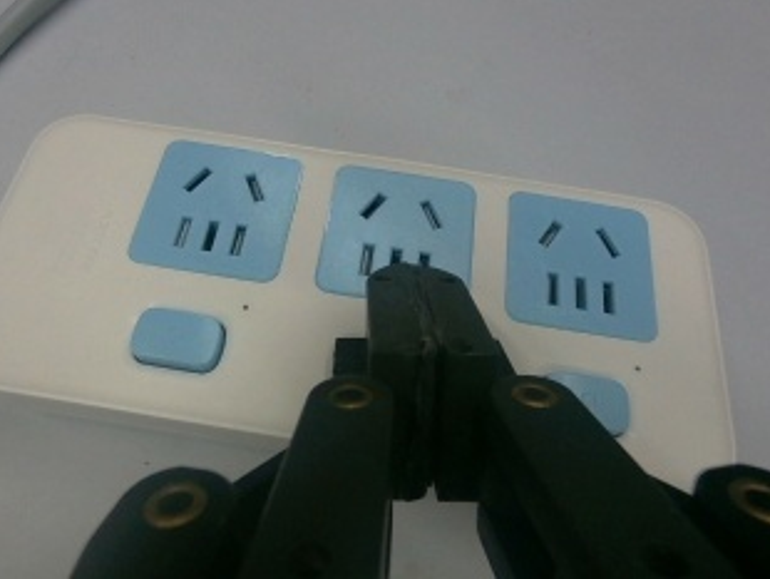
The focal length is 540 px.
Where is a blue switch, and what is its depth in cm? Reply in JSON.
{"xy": [177, 336], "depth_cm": 11.0}
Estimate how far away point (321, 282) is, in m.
0.118
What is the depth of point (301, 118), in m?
0.175
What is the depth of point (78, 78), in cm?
17.8
